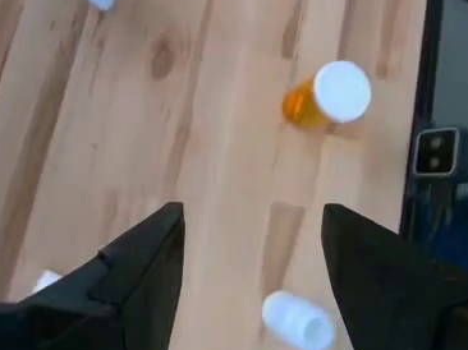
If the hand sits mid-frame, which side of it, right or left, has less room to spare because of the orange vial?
right
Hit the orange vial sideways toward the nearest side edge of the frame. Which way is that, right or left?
right
